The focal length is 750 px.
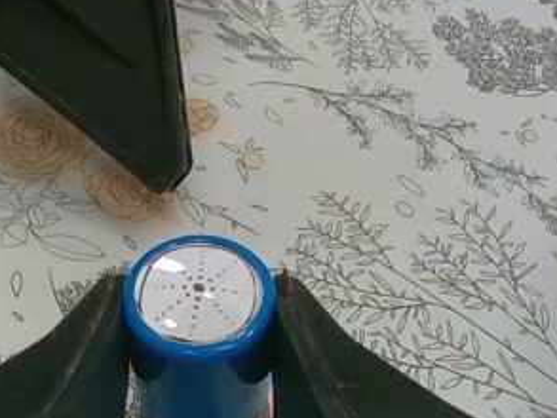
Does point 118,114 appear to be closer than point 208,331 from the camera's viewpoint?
No

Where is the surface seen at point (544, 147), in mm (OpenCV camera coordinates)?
(100, -24, 292)

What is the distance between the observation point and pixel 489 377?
23.0cm

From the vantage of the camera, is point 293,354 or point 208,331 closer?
point 293,354

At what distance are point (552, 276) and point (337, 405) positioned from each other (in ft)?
0.626

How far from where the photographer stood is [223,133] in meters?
0.270

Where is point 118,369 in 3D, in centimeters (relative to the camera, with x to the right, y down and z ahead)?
(-2.3, 2.3, 10.4)

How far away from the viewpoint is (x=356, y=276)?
0.243 m

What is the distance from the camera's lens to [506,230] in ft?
0.868

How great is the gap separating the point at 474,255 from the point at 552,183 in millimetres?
49

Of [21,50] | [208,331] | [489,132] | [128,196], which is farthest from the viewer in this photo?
[489,132]

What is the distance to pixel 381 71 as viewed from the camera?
303 millimetres

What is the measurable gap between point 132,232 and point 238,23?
113 millimetres

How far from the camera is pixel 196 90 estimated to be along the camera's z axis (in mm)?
281

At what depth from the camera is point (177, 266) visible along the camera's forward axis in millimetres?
133

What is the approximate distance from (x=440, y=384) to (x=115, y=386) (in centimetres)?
14.5

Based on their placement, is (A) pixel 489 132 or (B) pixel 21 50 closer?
(B) pixel 21 50

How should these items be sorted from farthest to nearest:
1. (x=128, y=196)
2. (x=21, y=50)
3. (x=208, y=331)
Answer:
(x=128, y=196) → (x=21, y=50) → (x=208, y=331)

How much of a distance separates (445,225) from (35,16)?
15.0cm

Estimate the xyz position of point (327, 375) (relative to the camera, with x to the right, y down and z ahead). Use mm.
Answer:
(6, 21, 95)

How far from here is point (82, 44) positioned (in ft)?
0.653

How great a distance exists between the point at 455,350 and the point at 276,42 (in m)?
0.142

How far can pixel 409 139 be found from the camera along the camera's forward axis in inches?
11.14
